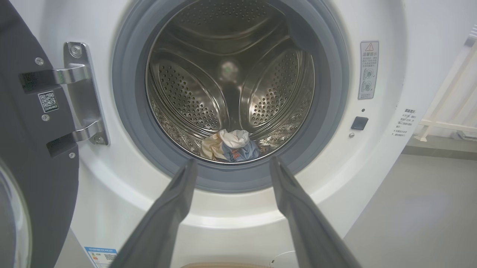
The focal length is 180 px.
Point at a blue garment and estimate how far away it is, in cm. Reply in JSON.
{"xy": [244, 153], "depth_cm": 41.5}
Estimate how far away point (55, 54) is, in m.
0.200
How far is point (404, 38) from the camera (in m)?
0.218
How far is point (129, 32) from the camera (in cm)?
20.4
